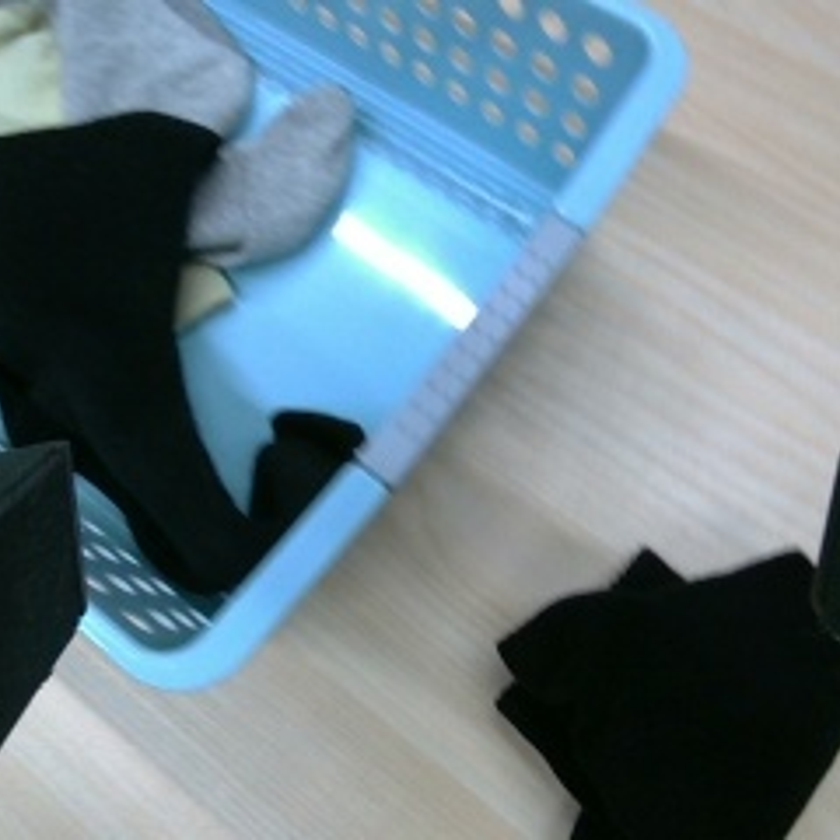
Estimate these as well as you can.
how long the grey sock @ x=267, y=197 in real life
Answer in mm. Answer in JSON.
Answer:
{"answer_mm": 76}
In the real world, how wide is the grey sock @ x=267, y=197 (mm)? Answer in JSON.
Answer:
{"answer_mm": 42}
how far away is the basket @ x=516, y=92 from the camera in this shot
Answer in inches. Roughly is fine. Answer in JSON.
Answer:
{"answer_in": 10}
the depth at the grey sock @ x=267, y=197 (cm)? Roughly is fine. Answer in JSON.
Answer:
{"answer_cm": 27}
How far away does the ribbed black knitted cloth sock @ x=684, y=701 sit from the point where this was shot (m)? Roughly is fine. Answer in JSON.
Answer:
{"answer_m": 0.22}
